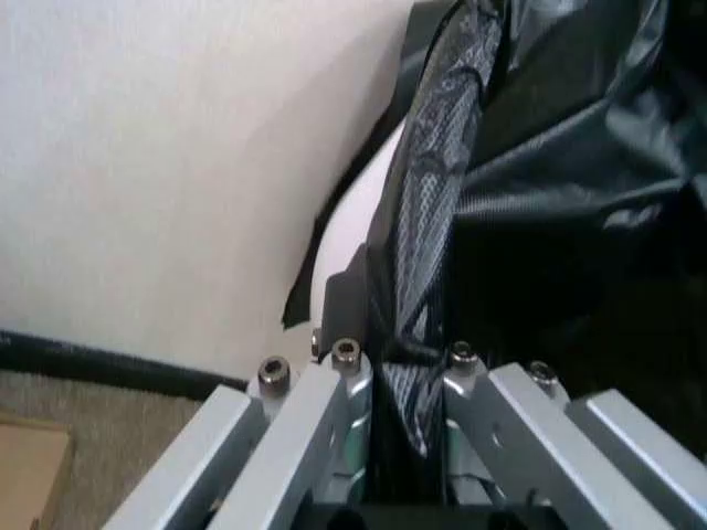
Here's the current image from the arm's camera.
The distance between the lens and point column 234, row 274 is 42.6cm.
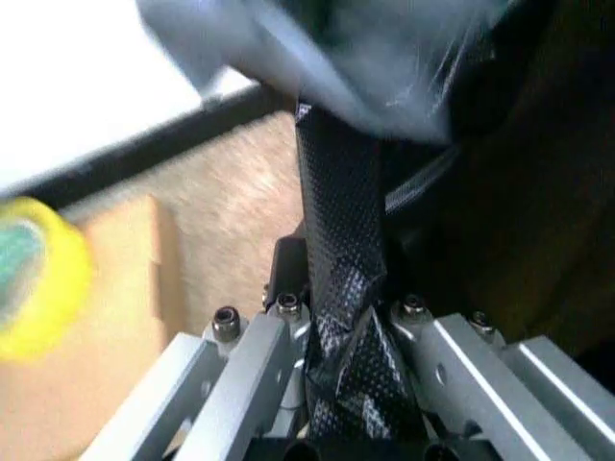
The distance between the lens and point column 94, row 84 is 34.4cm.
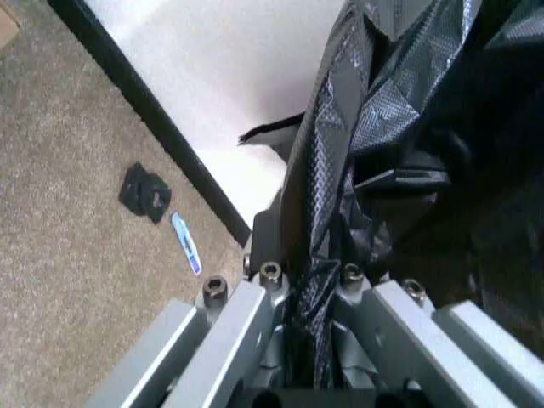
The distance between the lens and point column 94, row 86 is 41.8cm.
